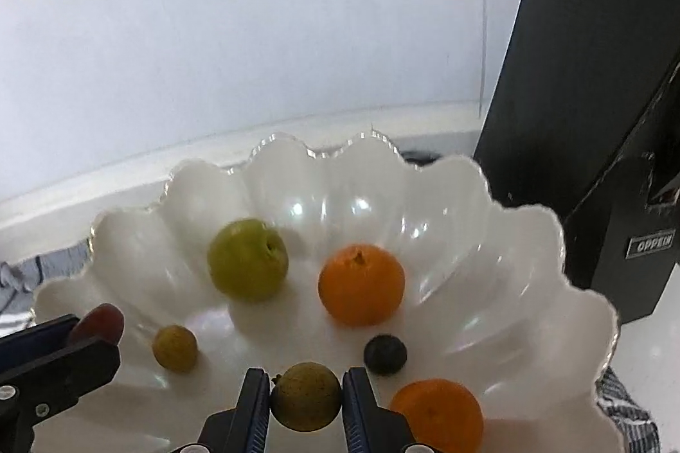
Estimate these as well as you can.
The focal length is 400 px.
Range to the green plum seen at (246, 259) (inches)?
8.7 inches
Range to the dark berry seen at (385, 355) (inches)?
7.6 inches
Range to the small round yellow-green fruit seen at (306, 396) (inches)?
4.5 inches
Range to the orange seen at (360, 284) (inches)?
8.0 inches
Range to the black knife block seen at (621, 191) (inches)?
5.3 inches
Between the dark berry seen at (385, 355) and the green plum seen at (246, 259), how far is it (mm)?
92 millimeters
